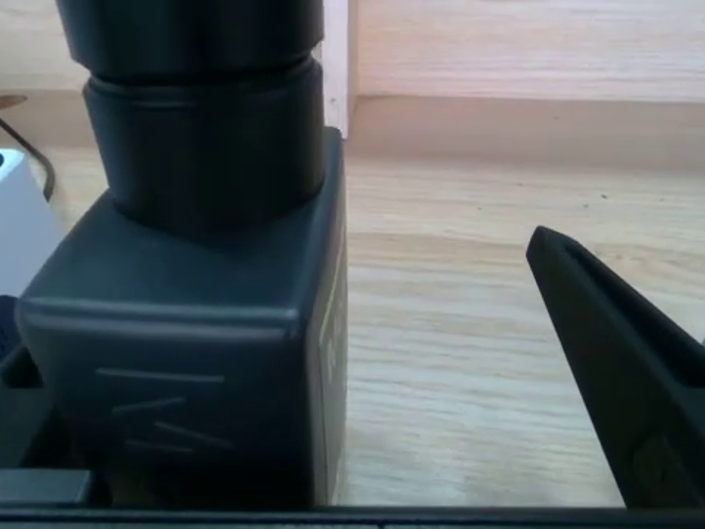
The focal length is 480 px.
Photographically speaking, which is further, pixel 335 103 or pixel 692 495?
pixel 335 103

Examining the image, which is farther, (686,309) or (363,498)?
(686,309)

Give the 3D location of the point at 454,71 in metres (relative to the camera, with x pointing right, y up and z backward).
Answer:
(0.084, 0.161, -0.409)

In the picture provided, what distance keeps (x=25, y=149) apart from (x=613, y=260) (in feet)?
1.307

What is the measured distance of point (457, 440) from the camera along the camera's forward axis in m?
0.160

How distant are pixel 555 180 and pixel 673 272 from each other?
89mm

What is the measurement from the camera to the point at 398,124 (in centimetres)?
37.0

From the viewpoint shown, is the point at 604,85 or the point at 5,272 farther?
the point at 604,85

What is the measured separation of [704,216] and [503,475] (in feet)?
0.646

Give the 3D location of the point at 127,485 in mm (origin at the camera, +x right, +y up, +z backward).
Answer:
(-31, -31, -64)

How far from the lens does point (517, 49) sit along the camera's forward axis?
394 millimetres

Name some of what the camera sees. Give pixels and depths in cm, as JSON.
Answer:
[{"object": "bottle", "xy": [196, 279], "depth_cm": 5.3}]

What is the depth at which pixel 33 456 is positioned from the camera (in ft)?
0.200

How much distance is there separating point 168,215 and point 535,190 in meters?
0.263

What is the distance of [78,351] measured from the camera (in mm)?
51

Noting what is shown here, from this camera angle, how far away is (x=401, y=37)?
39.9 centimetres

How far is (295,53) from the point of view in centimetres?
5.5

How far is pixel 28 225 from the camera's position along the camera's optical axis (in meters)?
0.165
